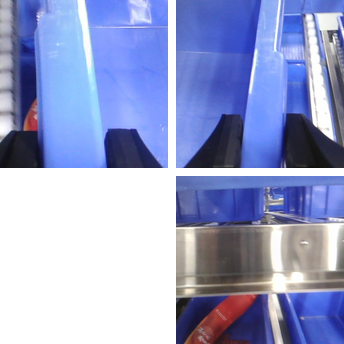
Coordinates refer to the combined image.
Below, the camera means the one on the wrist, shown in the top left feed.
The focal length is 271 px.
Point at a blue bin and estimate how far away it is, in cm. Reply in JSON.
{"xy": [64, 74], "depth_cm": 9.7}
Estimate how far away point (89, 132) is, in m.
0.090
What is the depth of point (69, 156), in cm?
8.9
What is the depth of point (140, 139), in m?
0.096
